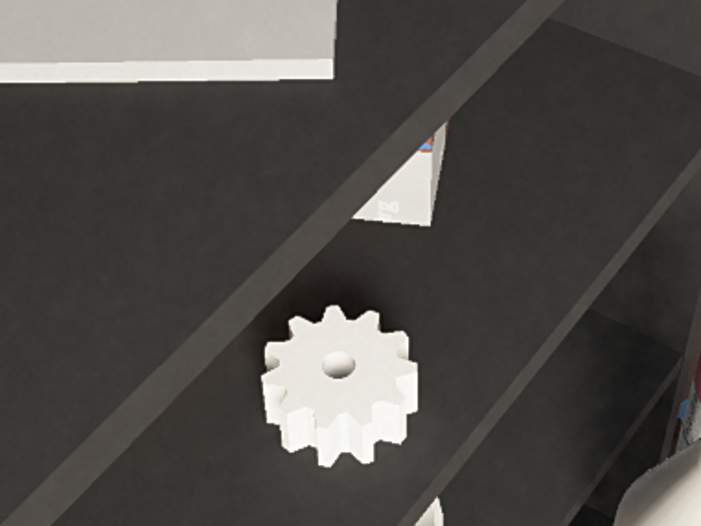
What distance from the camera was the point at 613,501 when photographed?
2.377ft

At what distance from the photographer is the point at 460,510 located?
56.9 centimetres

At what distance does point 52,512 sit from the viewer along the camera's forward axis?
0.776 feet

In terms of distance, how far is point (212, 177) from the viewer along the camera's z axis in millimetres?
277
